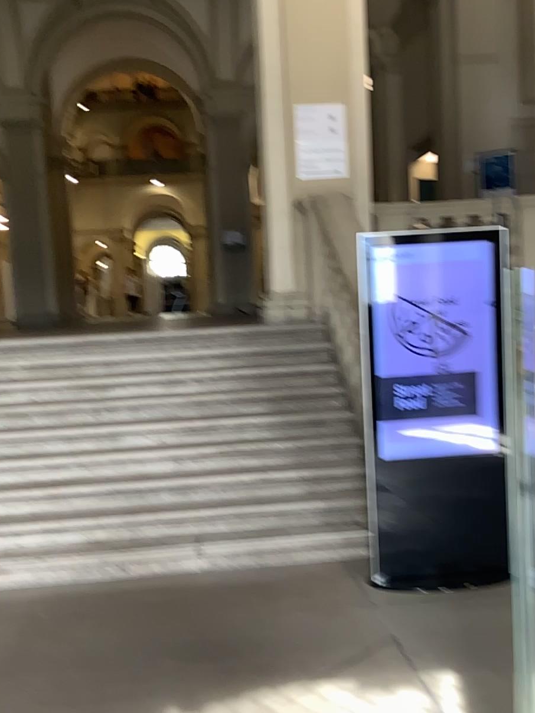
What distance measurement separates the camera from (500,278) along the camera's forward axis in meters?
4.91

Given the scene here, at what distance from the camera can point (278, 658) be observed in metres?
3.95

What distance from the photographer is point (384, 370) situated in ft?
16.2

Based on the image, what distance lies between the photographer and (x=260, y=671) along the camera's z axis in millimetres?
3825

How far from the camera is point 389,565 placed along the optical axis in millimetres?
4838

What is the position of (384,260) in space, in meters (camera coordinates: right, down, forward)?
(0.61, -0.50, 4.92)

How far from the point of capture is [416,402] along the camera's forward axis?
494 cm

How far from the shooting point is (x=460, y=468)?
15.9 ft

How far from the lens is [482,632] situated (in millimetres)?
4099

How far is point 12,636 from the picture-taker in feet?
14.4
